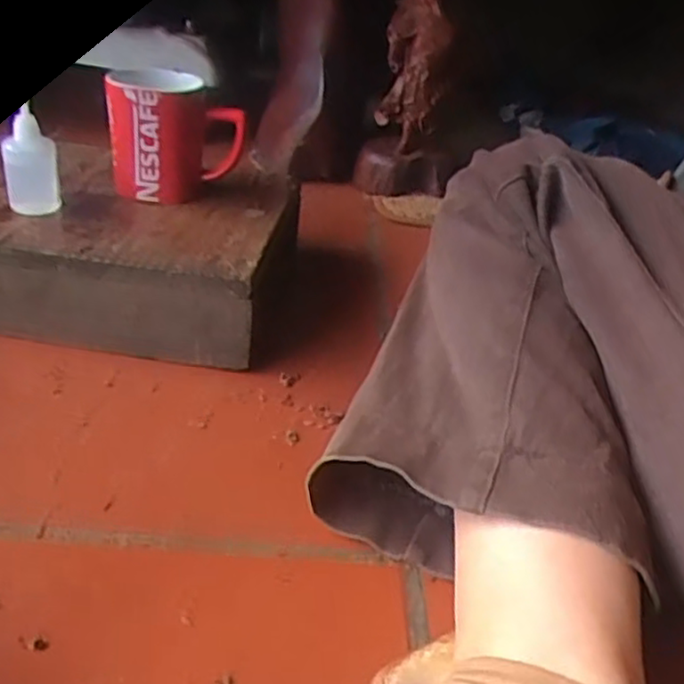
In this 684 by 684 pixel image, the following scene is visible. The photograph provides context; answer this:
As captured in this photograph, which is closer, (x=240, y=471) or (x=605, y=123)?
(x=240, y=471)

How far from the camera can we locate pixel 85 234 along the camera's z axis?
50.9 cm

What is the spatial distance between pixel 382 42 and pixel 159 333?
609 millimetres

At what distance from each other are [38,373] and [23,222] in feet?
0.389

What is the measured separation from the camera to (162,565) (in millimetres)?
366

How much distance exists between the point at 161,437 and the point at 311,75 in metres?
0.594

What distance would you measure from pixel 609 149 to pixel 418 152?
413 mm

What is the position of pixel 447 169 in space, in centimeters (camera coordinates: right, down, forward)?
(12.7, -20.7, 84.5)

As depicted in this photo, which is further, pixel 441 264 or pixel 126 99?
pixel 126 99

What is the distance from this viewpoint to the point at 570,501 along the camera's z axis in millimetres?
304

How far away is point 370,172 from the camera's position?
85.6 centimetres

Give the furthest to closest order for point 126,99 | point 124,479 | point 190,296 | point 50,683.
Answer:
point 126,99, point 190,296, point 124,479, point 50,683

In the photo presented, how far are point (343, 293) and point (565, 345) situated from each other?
31.6 centimetres

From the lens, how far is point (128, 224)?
53.6cm

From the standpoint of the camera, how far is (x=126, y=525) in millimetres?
385

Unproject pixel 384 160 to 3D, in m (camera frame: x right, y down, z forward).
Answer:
(0.052, -0.221, 0.855)

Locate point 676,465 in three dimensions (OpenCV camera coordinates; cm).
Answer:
(15.4, 5.7, 32.3)

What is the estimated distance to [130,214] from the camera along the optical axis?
21.95 inches

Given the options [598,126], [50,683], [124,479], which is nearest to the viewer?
[50,683]

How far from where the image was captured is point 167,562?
1.207ft

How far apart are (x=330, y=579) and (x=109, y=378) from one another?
0.225m

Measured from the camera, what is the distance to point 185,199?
587 millimetres

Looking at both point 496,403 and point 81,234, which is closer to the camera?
point 496,403
